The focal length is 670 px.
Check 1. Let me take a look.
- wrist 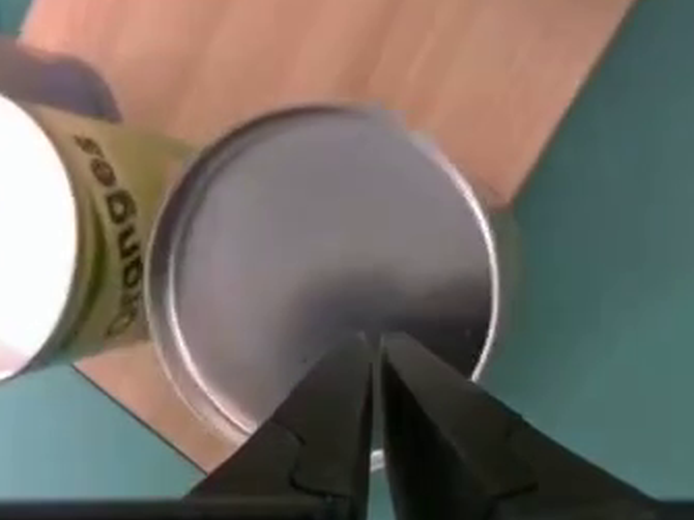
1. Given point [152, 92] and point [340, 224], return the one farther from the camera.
Point [152, 92].
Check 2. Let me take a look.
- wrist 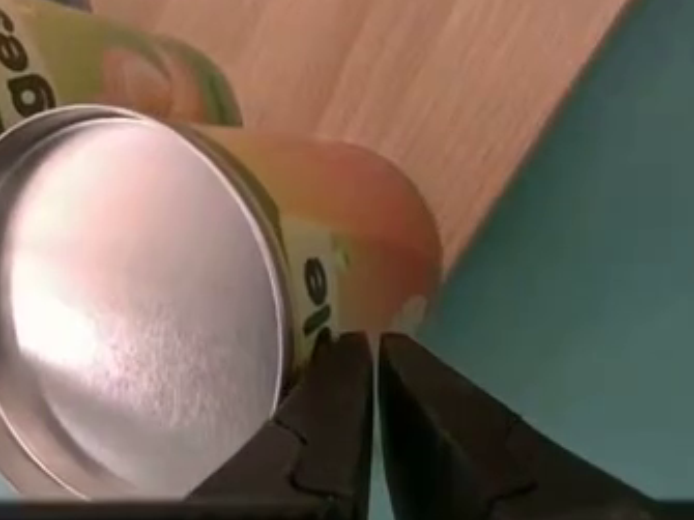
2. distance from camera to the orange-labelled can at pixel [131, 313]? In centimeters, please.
10.2 centimeters.
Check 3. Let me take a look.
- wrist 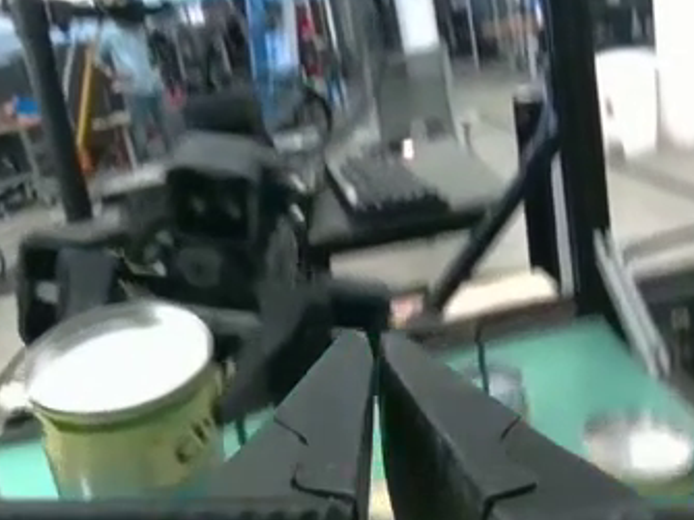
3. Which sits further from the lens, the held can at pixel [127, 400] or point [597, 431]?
Point [597, 431].
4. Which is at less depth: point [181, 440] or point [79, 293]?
Point [181, 440].
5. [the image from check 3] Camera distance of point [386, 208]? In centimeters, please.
108.8 centimeters.
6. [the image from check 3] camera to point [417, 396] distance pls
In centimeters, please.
8.2 centimeters.
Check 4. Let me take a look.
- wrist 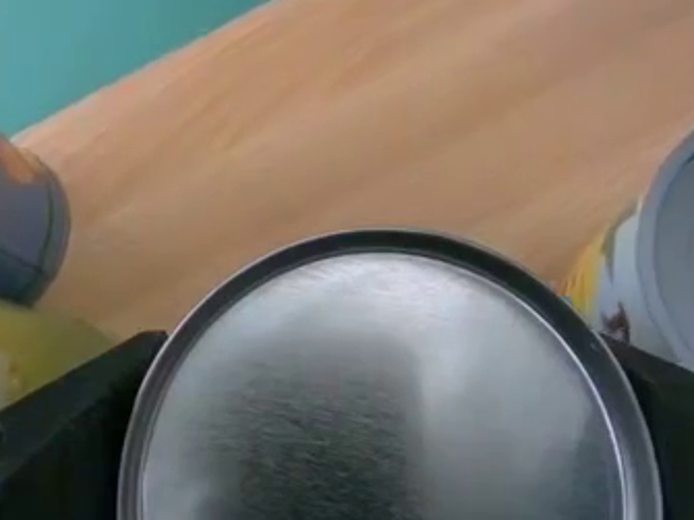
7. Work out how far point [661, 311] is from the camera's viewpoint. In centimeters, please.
12.1 centimeters.
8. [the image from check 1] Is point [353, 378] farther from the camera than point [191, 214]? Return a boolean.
False
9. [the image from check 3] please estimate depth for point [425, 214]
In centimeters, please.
107.8 centimeters.
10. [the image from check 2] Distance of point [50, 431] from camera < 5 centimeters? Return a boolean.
False
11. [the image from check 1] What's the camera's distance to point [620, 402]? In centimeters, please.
24.0 centimeters.
